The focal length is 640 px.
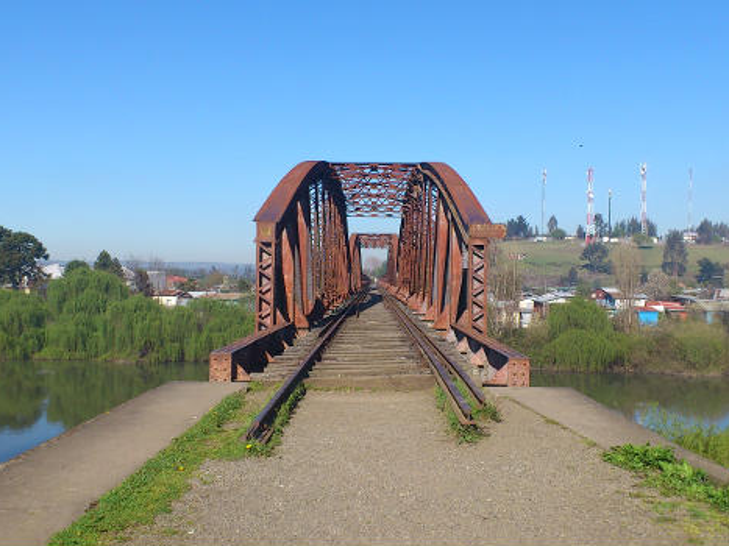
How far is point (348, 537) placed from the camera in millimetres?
4185

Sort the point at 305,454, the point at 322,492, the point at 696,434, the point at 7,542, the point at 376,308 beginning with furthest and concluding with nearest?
the point at 376,308 > the point at 696,434 > the point at 305,454 > the point at 322,492 > the point at 7,542

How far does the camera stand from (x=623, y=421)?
736 centimetres

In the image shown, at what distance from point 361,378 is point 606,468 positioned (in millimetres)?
4673

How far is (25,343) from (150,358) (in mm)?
11021

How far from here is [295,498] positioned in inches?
194

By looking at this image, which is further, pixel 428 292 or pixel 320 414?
pixel 428 292

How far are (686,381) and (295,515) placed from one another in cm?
5430

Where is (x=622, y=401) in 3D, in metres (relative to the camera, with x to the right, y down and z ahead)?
(17.80, 8.90, 44.25)

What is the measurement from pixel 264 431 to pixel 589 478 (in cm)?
324

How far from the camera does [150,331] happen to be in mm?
58011

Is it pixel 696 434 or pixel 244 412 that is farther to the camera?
pixel 696 434

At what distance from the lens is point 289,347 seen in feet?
44.1

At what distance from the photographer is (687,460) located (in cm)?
561

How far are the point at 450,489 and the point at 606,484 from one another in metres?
1.29

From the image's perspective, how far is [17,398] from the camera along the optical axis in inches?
1696

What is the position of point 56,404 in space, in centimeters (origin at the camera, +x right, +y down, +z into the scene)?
(-1996, 856, 4189)

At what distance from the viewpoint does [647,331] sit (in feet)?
192

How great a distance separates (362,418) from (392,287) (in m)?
36.9

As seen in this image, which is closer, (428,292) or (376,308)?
(428,292)

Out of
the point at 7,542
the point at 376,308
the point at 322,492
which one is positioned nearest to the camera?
the point at 7,542

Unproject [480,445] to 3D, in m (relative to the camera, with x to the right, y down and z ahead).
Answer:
(1.16, 1.73, 6.45)

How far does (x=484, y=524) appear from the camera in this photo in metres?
4.38
